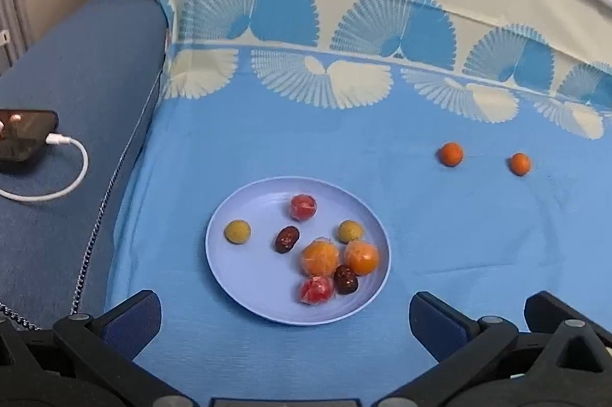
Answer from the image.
How wide must the gripper open to fit around the plate? [centimetres]
19.7cm.
please estimate depth for the plate
[centimetres]
39.0cm.
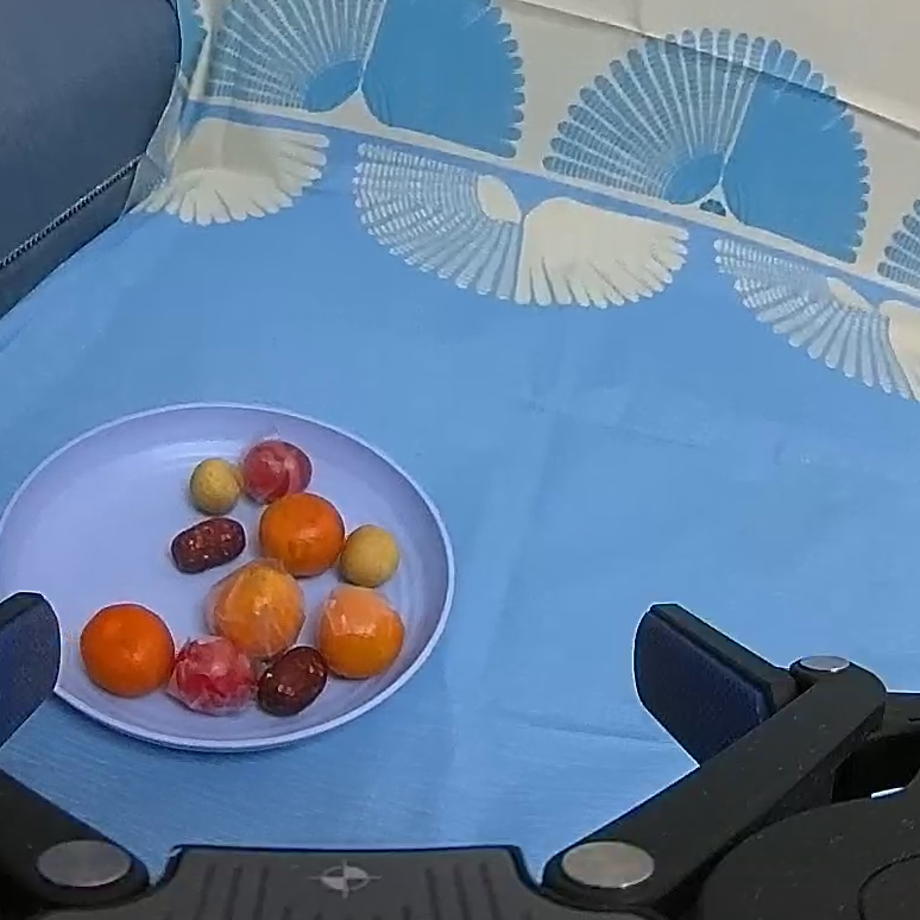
How wide must the gripper open to fit around the red fruit at column 213, row 676? [centimetres]
3.2cm.
please estimate depth for the red fruit at column 213, row 676
[centimetres]
31.7cm.
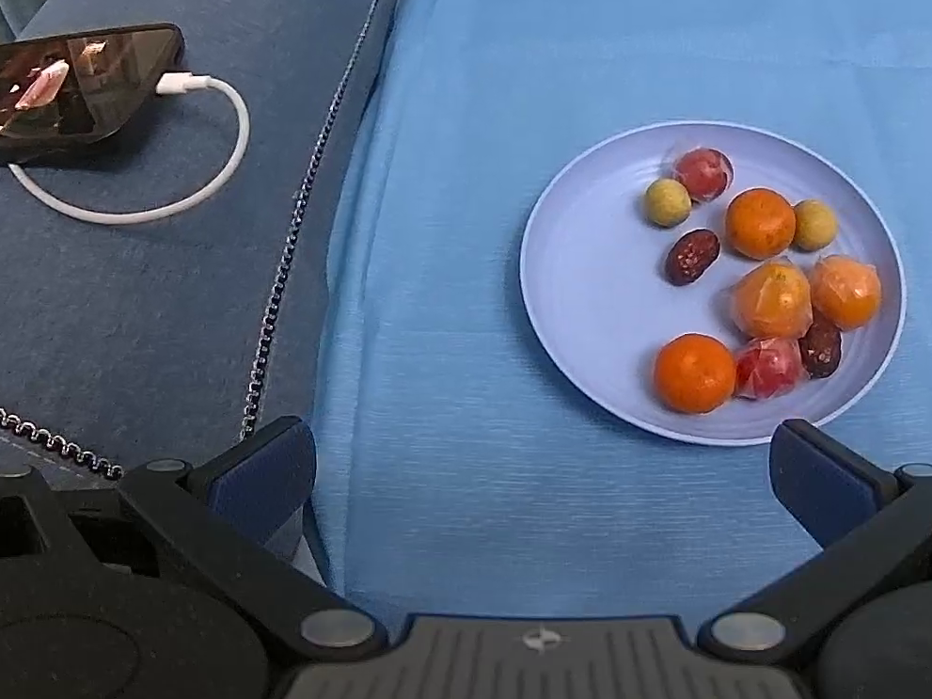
How wide must the gripper open to fit around the orange at column 696, row 367? [centimetres]
3.7cm.
please estimate depth for the small yellow fruit at column 664, row 201
[centimetres]
37.2cm.
